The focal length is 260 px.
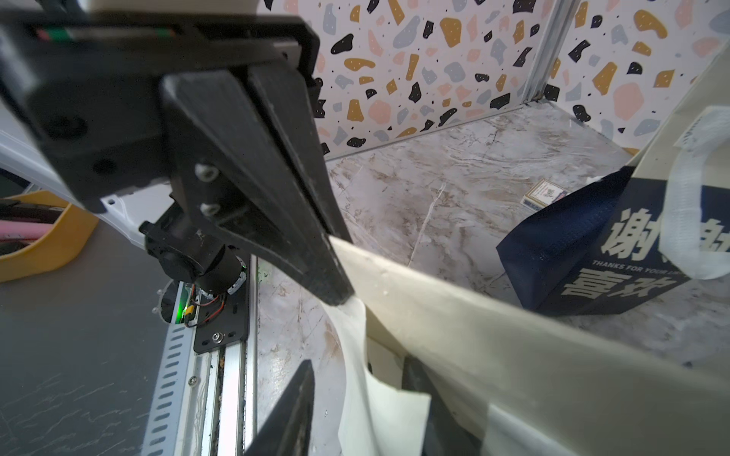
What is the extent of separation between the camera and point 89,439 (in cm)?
29.8

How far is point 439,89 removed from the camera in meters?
0.62

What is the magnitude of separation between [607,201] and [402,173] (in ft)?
1.09

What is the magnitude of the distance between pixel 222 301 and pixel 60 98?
0.36 m

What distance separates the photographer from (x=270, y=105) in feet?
0.27

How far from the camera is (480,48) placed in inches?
22.71

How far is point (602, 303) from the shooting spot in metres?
0.29

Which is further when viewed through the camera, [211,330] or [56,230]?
[56,230]

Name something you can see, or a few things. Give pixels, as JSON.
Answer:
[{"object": "bag", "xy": [532, 355]}, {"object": "takeout receipt", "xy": [381, 410]}]

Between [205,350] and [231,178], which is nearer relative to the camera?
[231,178]

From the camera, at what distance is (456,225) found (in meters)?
0.43

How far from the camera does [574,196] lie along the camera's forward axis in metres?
0.25

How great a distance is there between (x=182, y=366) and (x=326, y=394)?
0.20 metres

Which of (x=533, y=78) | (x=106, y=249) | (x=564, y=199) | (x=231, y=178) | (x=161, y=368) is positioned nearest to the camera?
(x=231, y=178)

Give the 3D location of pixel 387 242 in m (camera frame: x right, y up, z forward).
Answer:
(0.046, -0.024, 0.423)

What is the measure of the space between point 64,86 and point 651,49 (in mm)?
735

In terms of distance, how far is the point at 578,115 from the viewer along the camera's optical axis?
1.931 feet

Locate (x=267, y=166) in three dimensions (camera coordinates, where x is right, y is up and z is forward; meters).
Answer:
(-0.029, 0.017, 0.079)
